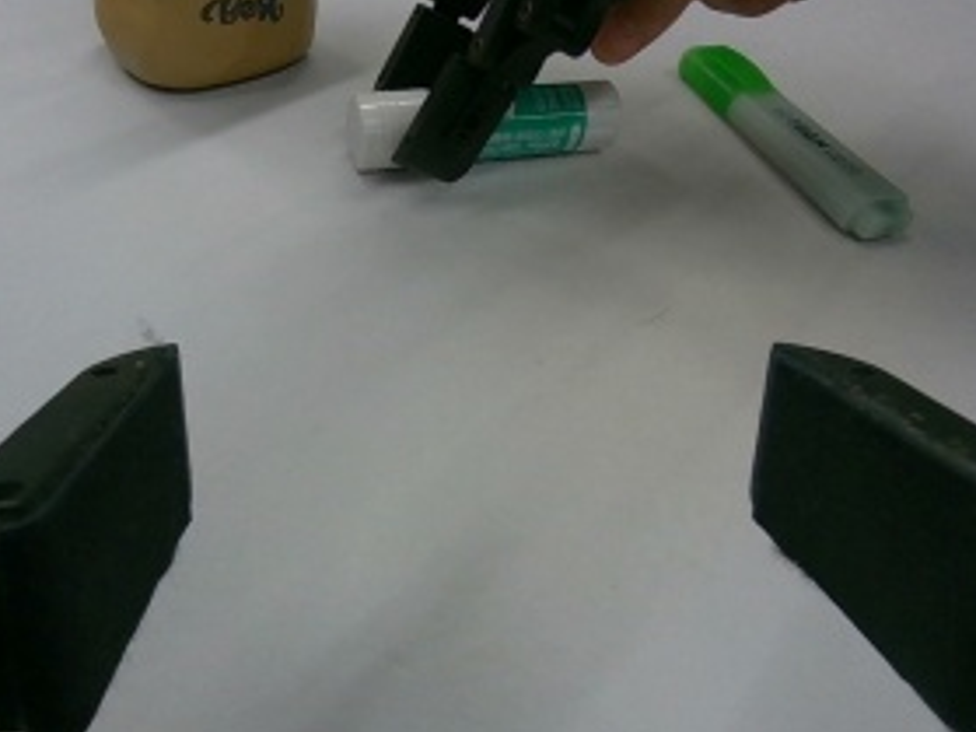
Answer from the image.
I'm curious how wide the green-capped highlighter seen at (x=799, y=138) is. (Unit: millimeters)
Around 23 mm
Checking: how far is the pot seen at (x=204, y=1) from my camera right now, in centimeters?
Around 26.5 cm
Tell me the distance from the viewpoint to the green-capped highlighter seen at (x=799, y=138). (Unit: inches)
Around 11.2 in
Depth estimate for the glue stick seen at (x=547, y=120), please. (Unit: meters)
Around 0.267 m
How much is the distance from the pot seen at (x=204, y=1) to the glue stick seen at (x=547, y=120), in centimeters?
Around 12.7 cm
